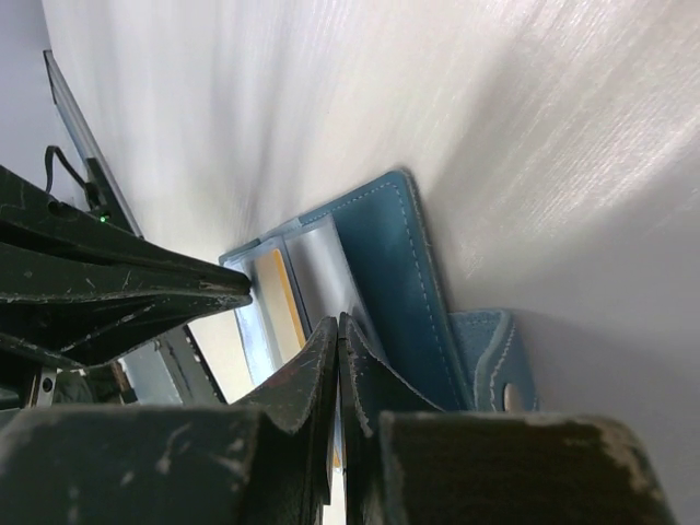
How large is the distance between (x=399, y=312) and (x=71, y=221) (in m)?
0.12

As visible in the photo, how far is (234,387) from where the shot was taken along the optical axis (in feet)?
0.99

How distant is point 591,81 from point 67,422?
3.44 inches

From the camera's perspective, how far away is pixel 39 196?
0.15m

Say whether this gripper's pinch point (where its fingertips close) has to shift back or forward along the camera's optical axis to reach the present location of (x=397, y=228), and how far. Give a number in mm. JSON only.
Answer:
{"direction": "back", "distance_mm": 25}

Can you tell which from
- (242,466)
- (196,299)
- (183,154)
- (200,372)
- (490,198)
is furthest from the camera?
(200,372)

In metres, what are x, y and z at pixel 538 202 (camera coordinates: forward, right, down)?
(0.087, 0.039, -0.013)

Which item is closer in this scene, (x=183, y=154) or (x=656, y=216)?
(x=656, y=216)

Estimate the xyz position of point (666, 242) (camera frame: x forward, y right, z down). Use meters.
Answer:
(0.071, 0.053, -0.004)

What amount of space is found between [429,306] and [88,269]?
0.12m

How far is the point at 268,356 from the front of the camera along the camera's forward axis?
207mm

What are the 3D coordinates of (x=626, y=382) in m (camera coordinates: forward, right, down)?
(0.083, 0.054, 0.023)

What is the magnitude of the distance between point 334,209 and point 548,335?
79mm

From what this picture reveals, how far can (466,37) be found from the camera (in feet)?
0.29

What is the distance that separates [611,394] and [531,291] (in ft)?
0.08

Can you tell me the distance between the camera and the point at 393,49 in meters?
0.11

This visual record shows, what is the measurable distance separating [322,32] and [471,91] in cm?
5.7

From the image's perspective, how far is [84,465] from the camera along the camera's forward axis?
0.03 meters

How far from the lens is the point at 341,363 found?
10.2cm

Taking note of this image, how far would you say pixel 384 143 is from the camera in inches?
4.62

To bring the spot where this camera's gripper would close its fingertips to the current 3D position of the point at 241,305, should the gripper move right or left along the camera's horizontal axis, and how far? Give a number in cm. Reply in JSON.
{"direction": "left", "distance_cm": 4.8}

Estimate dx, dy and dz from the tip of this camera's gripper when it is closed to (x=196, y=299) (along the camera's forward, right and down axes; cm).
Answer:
(3.9, -6.4, -0.6)

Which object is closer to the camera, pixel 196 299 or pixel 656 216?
pixel 656 216

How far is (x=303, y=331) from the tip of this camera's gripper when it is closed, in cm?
2.9

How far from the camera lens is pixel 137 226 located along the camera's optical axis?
0.41 meters

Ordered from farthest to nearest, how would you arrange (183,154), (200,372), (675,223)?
(200,372), (183,154), (675,223)

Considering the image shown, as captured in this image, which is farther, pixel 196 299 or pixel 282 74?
pixel 196 299
